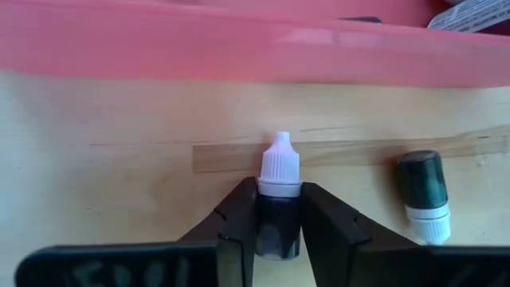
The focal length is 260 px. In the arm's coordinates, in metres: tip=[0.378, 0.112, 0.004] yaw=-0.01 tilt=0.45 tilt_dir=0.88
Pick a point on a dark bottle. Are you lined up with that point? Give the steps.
Dark bottle: pixel (277, 215)
Where the gripper would land: (281, 191)
Error right in the image ≈ -0.008 m
Error up in the image ≈ -0.005 m
Image right, in the arm's axes = (cos(yaw), sin(yaw)) = (cos(-0.01), sin(-0.01)) = (1.000, -0.010)
Image up, in the arm's axes = (-sin(yaw), cos(yaw)) = (0.010, 1.000)
Move = error right × image right + error up × image up = -0.008 × (1.000, -0.010) + (-0.005) × (0.010, 1.000) = (-0.008, -0.005) m
Goal = tip + move = (0.378, 0.112) + (-0.008, -0.005) = (0.370, 0.107) m
Distance to move = √((-0.008)² + (-0.005)²) = 0.009 m
Lined up (within 0.02 m)? 0.009 < 0.02, so yes
